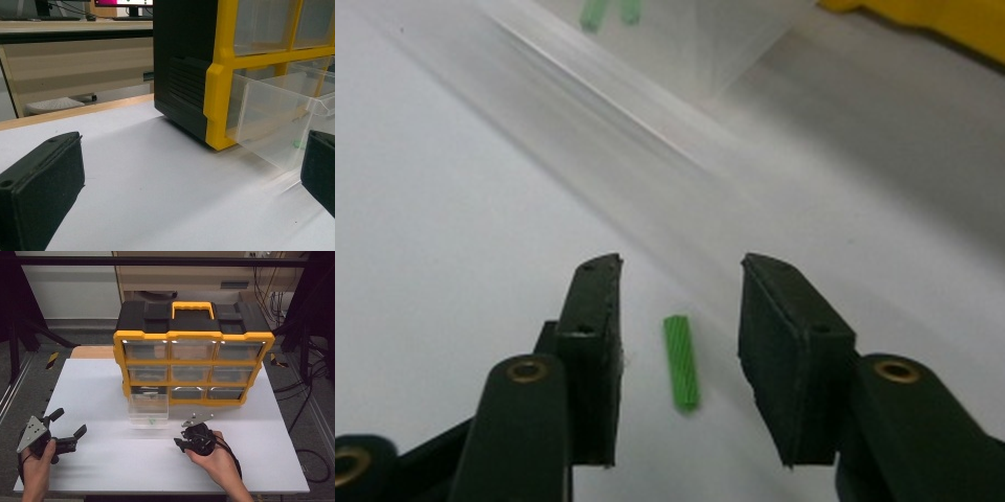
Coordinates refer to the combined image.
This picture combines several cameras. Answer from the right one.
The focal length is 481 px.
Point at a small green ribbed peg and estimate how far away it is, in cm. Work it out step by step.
Pixel: (682, 362)
Edge pixels: (675, 315), (687, 414)
Apparent span = sqrt((687 - 675)^2 + (414 - 315)^2) = 100 px
True span: about 2.7 cm
Distance = focal length * true span / apparent span = 481 * 2.7 / 100 = 13.0 cm
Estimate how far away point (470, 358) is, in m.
0.139
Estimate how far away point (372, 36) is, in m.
0.198
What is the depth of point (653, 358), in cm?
13.4
